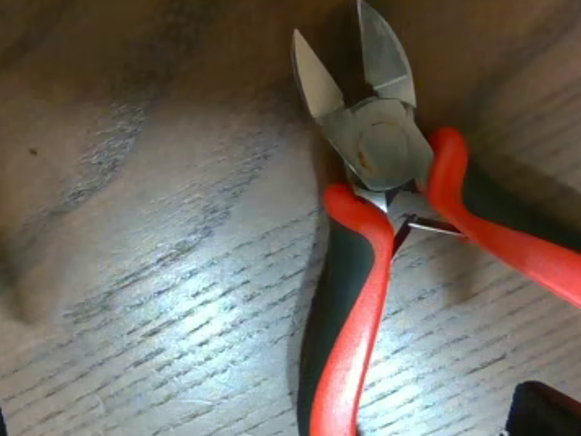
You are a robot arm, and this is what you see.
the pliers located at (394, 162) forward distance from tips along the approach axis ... 1.1 centimeters
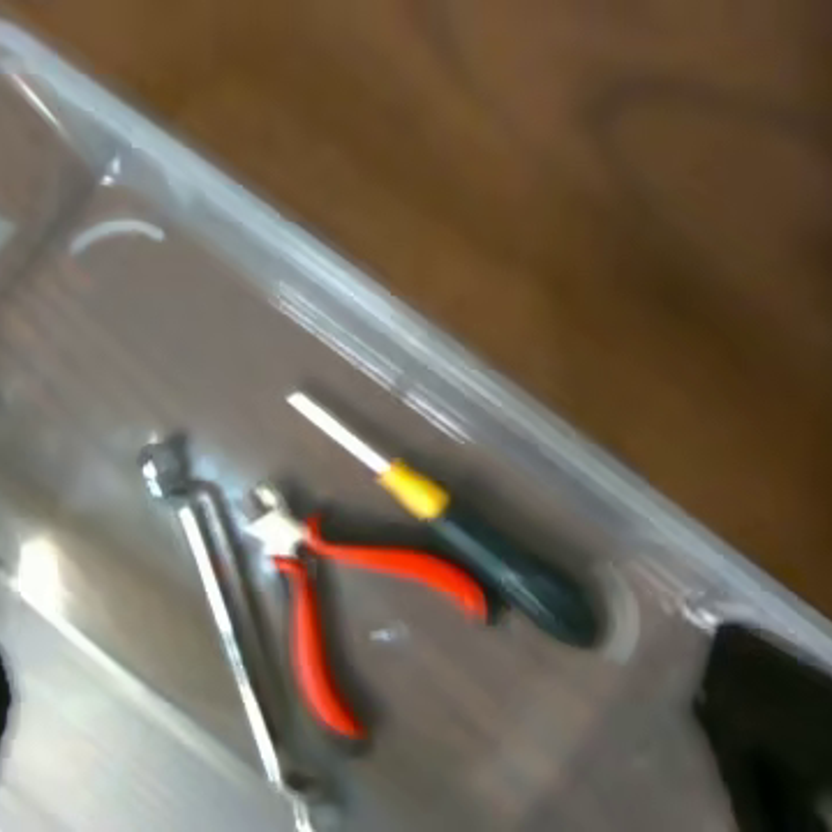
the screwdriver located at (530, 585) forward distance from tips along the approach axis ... 15.8 centimeters
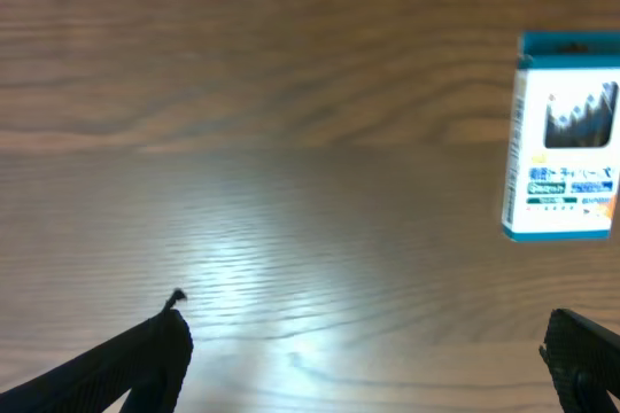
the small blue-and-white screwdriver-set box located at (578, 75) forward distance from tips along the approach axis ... 18.8 centimeters
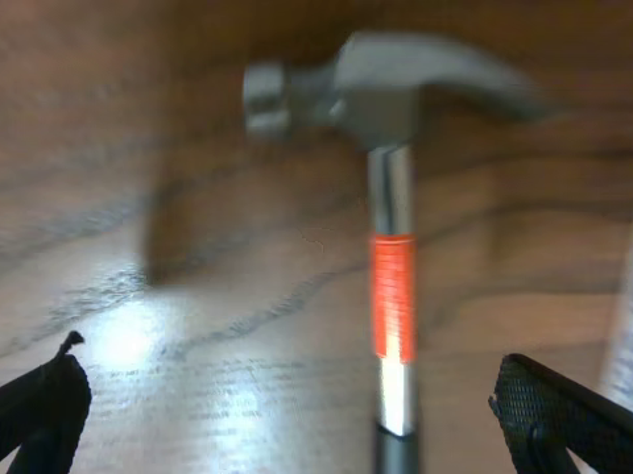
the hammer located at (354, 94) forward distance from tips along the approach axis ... 2.1 centimeters
